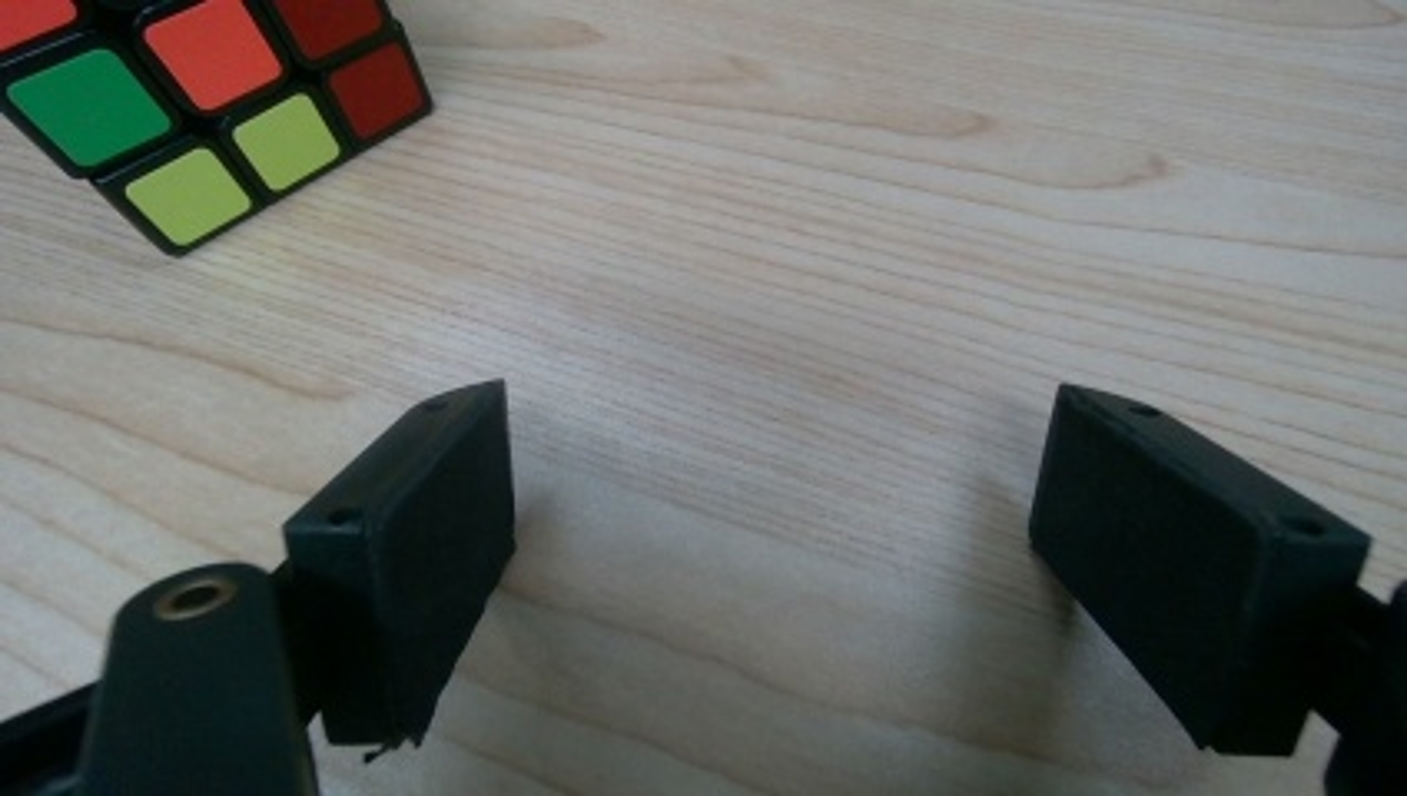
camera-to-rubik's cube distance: 0.11 metres
